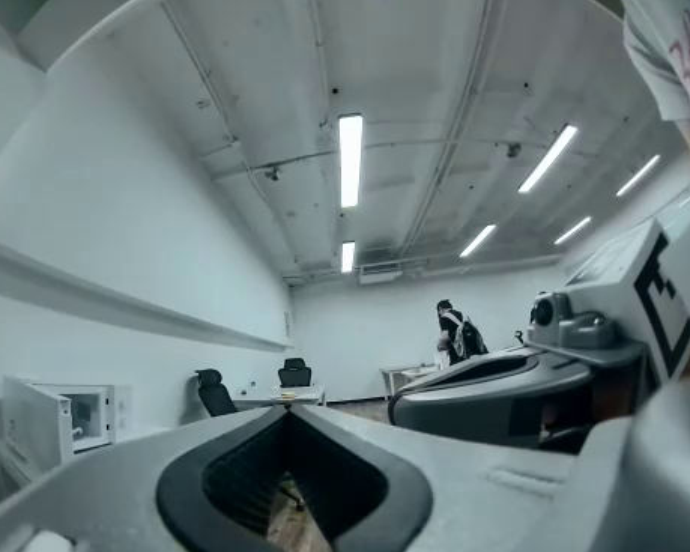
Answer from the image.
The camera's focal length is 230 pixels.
Estimate how far from the lens the surface at (463,436) is. (Unit: meters)
=> 0.09 m
What's the front-to-back distance from the surface at (188,205) to the surface at (275,304), relative to the camera? (Unit: meters)
=> 2.36 m
Pick the nearer of the surface at (460,279) and the surface at (456,149).
=> the surface at (456,149)
So how far away from us is the surface at (217,227) in this picture? (Unit: meters)
=> 2.09 m
Guess how far the surface at (143,182) is from the lens. (Unit: meters)
=> 1.05 m
what's the real distance the surface at (143,182) to the surface at (456,149)
(Unit: meters)
=> 3.42 m
